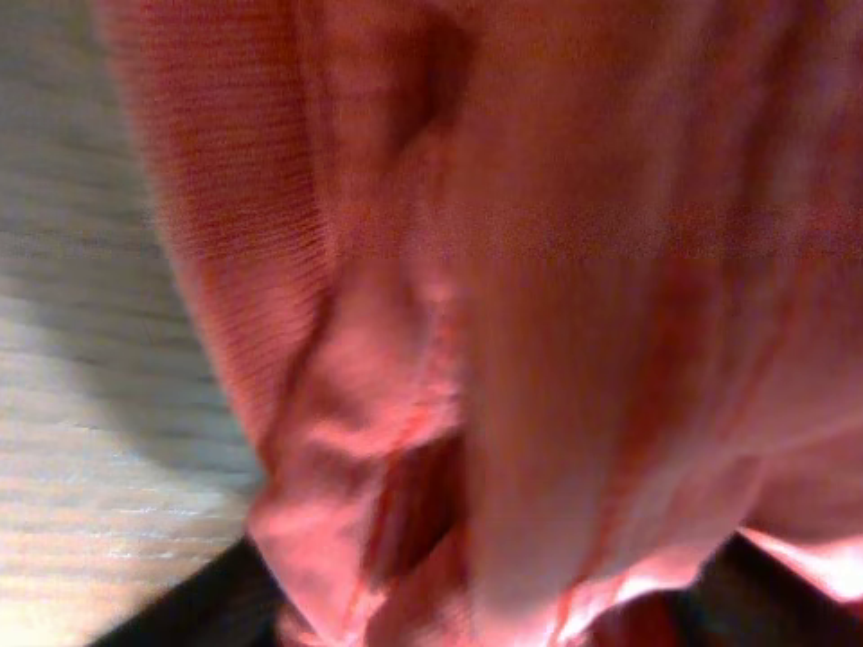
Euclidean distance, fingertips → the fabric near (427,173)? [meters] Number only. 0.063
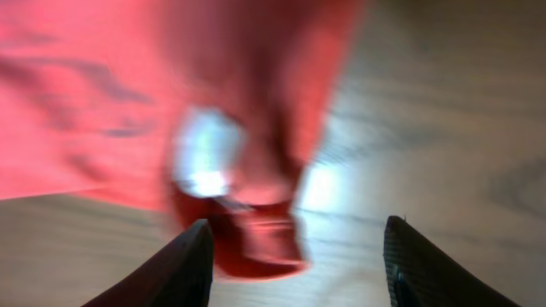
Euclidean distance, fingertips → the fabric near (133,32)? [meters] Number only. 0.129
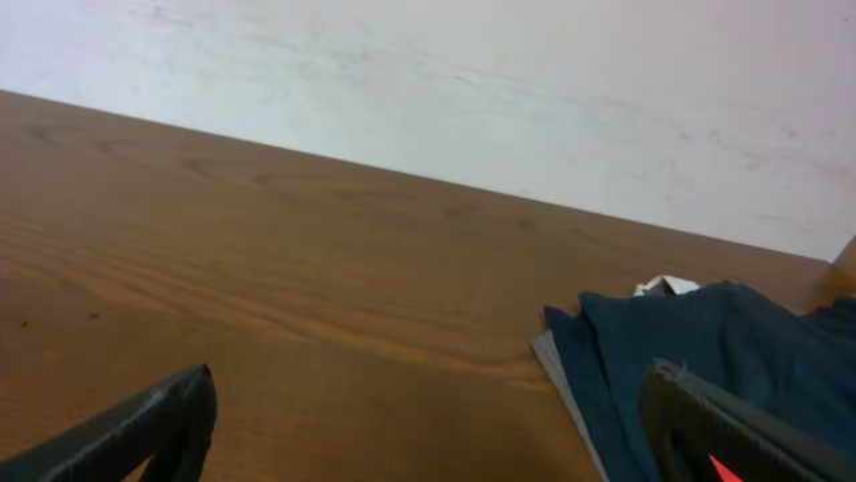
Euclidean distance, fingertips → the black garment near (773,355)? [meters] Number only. 0.340
